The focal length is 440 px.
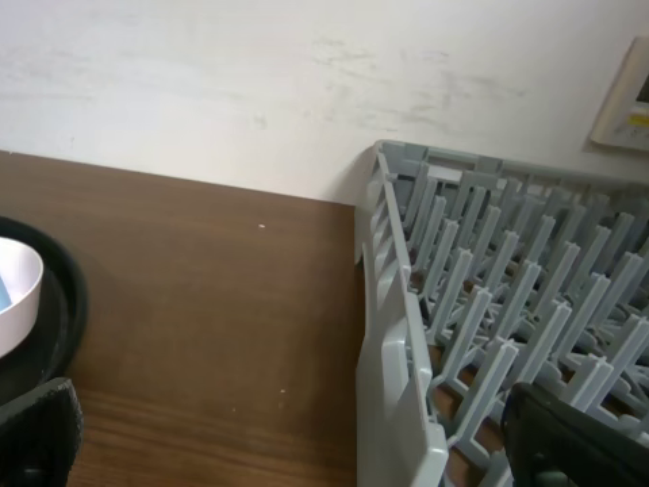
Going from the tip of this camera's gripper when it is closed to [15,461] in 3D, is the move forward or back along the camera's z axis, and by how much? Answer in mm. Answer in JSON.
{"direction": "back", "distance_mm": 25}

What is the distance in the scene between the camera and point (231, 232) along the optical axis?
50.5 centimetres

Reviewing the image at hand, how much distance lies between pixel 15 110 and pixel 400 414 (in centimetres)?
63.7

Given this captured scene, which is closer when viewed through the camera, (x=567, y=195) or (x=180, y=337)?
(x=180, y=337)

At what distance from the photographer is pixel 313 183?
2.007 ft

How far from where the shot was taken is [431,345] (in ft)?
1.248

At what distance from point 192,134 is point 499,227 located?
0.411 m

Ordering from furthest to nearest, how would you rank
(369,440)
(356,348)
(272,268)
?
1. (272,268)
2. (356,348)
3. (369,440)

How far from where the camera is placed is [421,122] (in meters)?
0.571

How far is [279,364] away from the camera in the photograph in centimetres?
33.9

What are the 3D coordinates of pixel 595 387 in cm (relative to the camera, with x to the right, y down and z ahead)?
(15.6, 8.3, 26.6)

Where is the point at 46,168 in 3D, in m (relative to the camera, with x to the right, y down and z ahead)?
(-0.381, -0.103, 0.567)

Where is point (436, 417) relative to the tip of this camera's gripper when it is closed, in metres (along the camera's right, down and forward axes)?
(0.057, 0.042, 0.102)

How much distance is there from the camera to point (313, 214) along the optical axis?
0.583m

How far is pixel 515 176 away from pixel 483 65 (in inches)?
5.64

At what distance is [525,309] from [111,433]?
0.368 meters

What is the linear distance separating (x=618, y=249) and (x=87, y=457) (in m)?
0.581

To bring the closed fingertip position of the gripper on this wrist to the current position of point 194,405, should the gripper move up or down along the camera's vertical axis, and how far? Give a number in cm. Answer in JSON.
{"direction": "down", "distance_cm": 7.5}

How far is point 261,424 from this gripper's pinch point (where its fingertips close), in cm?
21.5

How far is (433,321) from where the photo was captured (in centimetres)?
38.4

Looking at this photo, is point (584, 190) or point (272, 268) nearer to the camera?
point (272, 268)

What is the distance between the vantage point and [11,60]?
1.755 ft

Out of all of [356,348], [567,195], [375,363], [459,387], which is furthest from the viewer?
[567,195]

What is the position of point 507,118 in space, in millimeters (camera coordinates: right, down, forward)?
(228, -156, 568)

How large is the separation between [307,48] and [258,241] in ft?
0.799

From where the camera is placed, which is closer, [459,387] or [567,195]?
[459,387]

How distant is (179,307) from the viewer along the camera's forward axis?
0.375 meters
